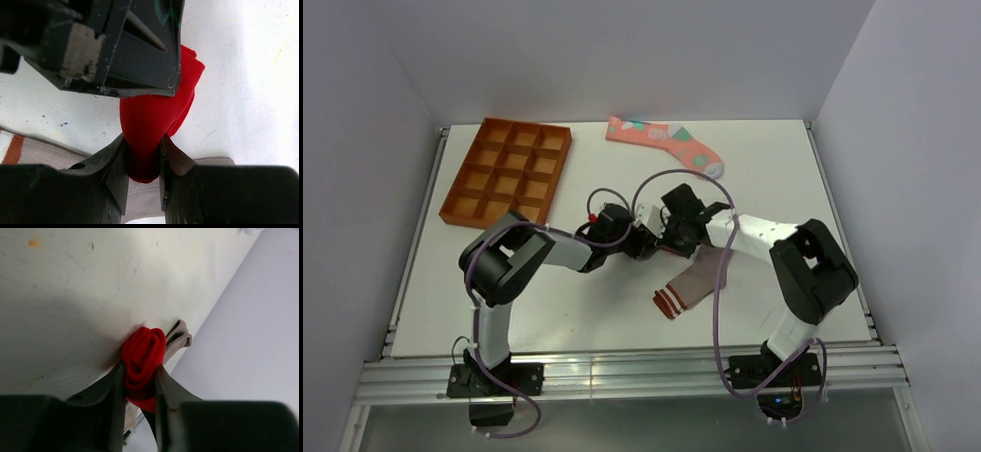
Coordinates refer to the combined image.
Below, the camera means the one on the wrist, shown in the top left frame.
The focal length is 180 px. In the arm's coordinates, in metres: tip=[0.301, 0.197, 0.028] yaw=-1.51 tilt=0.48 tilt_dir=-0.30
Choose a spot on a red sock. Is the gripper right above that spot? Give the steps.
Red sock: at (154, 112)
Where the gripper would land: (146, 133)
Error right in the picture ≈ 0.001 m
Error up in the picture ≈ 0.031 m
Picture right, in the arm's axes = (cos(yaw), sin(yaw)) = (cos(-1.51), sin(-1.51)) = (0.061, -0.998)
Picture up, in the arm's axes = (-sin(yaw), cos(yaw)) = (0.998, 0.061)
Move = error right * picture right + error up * picture up = 0.001 * (0.061, -0.998) + 0.031 * (0.998, 0.061) = (0.031, 0.001) m
Goal = tip + move = (0.301, 0.197) + (0.031, 0.001) = (0.332, 0.198) m
Length of the move = sqrt(0.031^2 + 0.001^2) = 0.031 m
Lined up (within 0.02 m)? 0.031 >= 0.02, so no
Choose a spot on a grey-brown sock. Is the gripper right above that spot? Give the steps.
Grey-brown sock: at (43, 151)
Where the gripper would land: (146, 133)
Error right in the picture ≈ -0.085 m
Error up in the picture ≈ -0.013 m
Picture right, in the arm's axes = (cos(yaw), sin(yaw)) = (cos(-1.51), sin(-1.51)) = (0.061, -0.998)
Picture up, in the arm's axes = (-sin(yaw), cos(yaw)) = (0.998, 0.061)
Move = error right * picture right + error up * picture up = -0.085 * (0.061, -0.998) + (-0.013) * (0.998, 0.061) = (-0.018, 0.084) m
Goal = tip + move = (0.301, 0.197) + (-0.018, 0.084) = (0.283, 0.281) m
Length of the move = sqrt((-0.018)^2 + 0.084^2) = 0.086 m
Lined up (within 0.02 m)? 0.086 >= 0.02, so no
